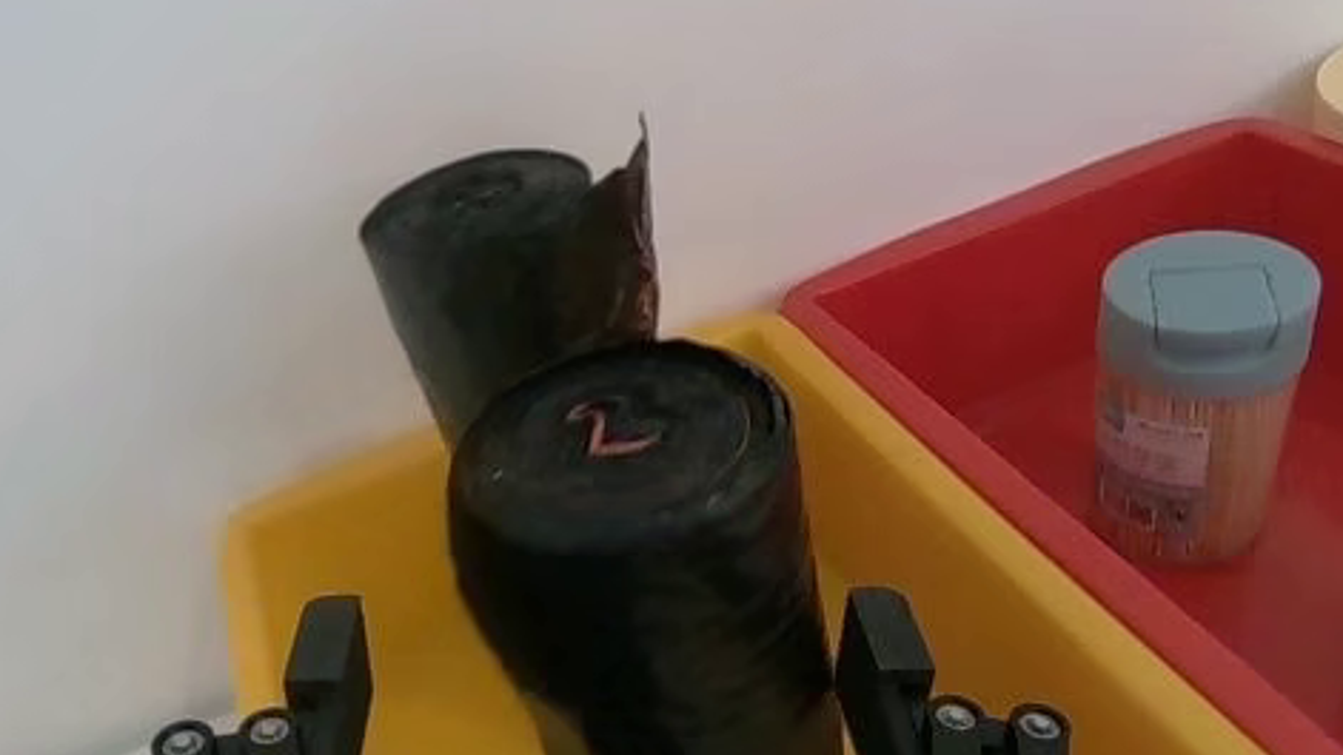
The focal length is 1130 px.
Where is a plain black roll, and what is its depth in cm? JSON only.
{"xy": [628, 525], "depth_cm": 13.5}
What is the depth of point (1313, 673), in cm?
27.5
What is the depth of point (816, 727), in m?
0.176
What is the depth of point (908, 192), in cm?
37.4
